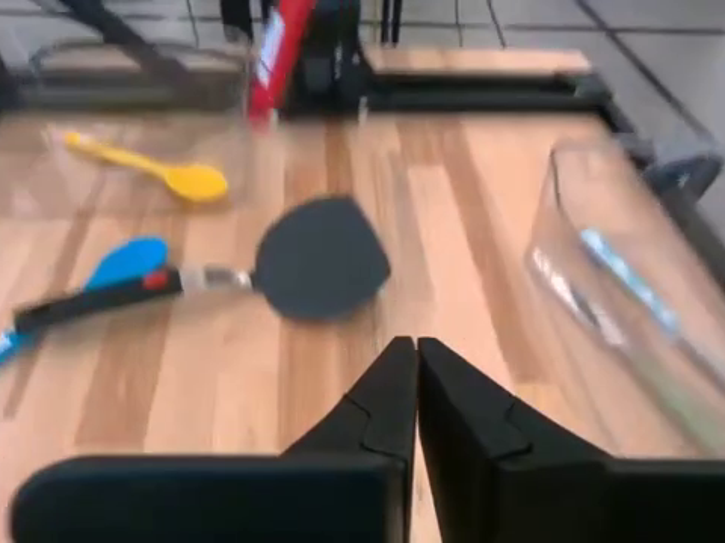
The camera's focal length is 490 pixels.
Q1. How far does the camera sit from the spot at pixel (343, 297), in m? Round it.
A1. 0.40 m

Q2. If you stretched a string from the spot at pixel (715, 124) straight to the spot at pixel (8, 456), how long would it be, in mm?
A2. 2861 mm

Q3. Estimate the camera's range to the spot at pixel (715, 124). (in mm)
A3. 2284 mm

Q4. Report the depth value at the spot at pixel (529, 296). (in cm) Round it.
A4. 43 cm

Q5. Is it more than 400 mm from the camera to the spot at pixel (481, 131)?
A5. yes

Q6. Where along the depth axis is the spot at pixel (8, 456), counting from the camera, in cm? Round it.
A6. 32 cm

